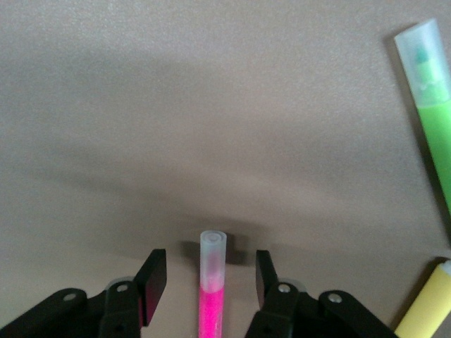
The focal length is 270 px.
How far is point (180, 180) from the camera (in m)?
0.16
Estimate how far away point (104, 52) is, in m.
0.14
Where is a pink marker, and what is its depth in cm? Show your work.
Location: (213, 241)
Opposite edges: (200, 284), (223, 284)
Size in the image = 223 - 200 = 23 px
Physical size ≈ 1.4 cm
Distance from the camera = focal length · physical size / size in the image = 270 · 1.4 / 23 = 16.4 cm
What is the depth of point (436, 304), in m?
0.16
